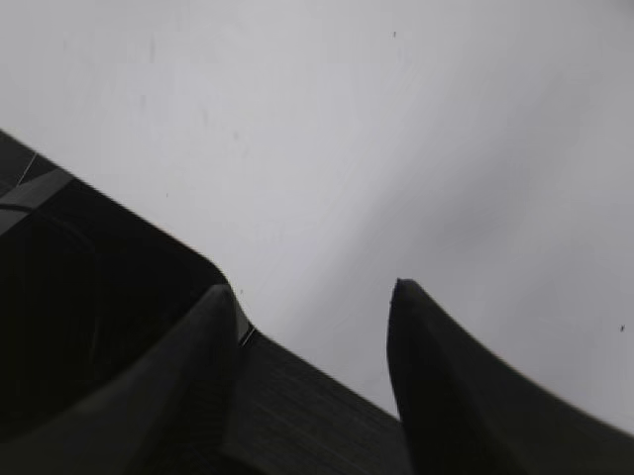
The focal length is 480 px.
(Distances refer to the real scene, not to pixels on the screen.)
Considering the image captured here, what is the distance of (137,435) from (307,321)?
258 millimetres

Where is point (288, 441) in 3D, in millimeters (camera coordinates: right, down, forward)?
(-73, 538, 1182)

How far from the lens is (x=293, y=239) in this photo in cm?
30.6

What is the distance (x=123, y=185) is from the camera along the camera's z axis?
0.994 ft

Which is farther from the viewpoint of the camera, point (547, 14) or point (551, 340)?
point (551, 340)

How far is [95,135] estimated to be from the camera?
297 mm

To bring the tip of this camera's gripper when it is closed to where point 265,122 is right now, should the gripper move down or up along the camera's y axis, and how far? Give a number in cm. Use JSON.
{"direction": "up", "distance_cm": 8.4}

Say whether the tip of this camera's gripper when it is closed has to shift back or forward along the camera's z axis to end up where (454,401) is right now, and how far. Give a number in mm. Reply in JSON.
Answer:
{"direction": "back", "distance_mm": 46}

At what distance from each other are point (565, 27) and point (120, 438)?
30.8 cm

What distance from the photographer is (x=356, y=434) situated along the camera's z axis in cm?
118.2

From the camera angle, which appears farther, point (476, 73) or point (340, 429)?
point (340, 429)

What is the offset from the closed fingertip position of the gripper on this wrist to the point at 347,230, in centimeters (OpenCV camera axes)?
(1.9, -1.9, 18.3)

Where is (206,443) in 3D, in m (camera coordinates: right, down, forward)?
(-0.022, 0.043, 0.094)

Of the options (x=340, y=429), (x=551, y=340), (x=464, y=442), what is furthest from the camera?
(x=340, y=429)

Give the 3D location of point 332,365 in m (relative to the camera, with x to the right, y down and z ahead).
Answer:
(0.009, 0.097, 0.322)

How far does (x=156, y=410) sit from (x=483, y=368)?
0.171ft

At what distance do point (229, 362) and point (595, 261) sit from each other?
0.274 m

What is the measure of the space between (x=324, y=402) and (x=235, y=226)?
3.155 ft

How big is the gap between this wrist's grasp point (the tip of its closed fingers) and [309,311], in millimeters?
197

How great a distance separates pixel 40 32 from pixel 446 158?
251 millimetres

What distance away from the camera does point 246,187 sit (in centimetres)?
30.1

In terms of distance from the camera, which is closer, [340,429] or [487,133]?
[487,133]

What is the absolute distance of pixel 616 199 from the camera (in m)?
0.298

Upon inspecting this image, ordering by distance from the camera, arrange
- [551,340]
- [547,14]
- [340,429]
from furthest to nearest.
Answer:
[340,429], [551,340], [547,14]

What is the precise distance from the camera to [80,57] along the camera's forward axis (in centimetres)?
28.9

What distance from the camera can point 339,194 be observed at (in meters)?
0.300

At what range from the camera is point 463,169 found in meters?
0.296
